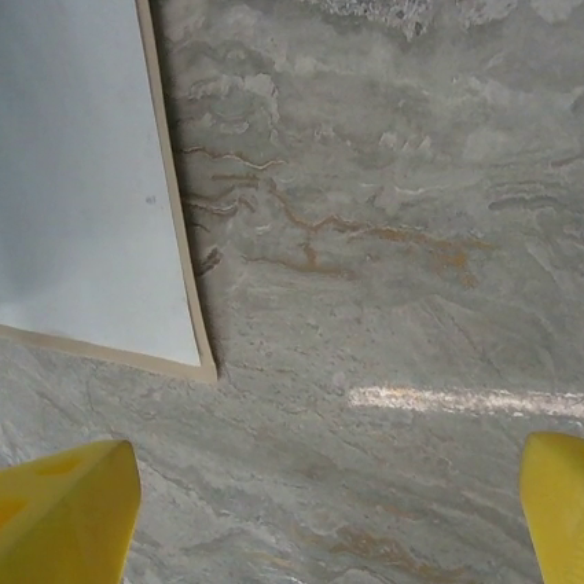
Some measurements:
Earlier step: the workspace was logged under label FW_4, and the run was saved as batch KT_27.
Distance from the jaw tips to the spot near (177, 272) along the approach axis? about 128mm
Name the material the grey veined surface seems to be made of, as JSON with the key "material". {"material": "stone"}
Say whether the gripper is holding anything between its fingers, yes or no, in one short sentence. No, there is nothing held between the fingers.
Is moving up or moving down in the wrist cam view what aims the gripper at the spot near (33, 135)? up
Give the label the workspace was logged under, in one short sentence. The workspace was logged under label FW_4.
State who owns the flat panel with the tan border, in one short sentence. I can't tell who owns the panel from the photo.
